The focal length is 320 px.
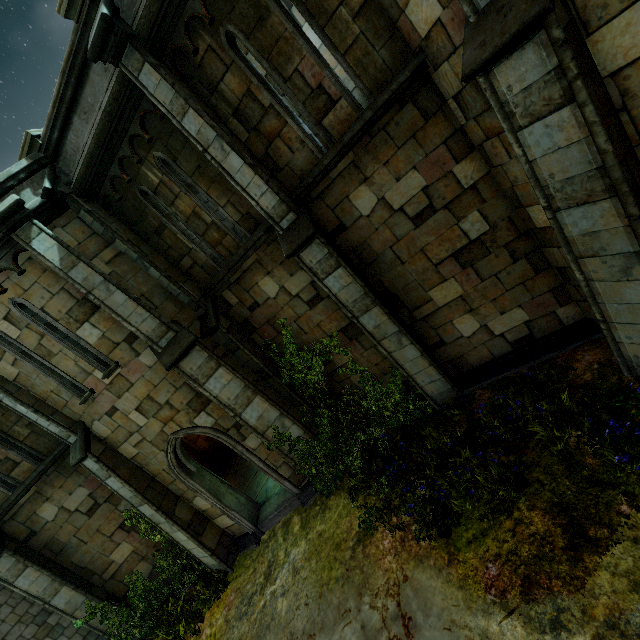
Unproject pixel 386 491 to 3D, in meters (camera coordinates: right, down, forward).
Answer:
(1.42, 3.67, 6.85)

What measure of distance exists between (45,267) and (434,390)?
9.36 m

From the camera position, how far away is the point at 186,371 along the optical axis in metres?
7.79

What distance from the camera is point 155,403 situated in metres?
8.23

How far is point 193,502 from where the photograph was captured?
939cm

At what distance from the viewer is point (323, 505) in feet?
27.9

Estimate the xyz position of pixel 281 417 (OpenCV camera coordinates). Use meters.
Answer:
(-1.00, 2.54, 8.32)

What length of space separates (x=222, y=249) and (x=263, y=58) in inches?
151

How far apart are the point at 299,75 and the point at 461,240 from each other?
4.13 metres

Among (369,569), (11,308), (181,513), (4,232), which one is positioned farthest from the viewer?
(181,513)

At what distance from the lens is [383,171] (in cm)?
595

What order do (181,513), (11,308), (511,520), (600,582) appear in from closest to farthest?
(600,582), (511,520), (11,308), (181,513)

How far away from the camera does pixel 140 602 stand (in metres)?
9.87

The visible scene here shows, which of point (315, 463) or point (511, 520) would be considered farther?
point (315, 463)

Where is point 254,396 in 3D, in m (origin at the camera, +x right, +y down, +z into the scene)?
(-1.67, 1.95, 8.17)

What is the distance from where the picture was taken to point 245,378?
812cm

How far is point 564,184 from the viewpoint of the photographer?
13.1 ft

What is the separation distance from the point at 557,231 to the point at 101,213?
912cm

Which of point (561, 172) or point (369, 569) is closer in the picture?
point (561, 172)

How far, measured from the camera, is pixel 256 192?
6.33m

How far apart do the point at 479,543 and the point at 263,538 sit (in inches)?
263

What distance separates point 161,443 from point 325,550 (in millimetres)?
4942

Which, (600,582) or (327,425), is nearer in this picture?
(600,582)
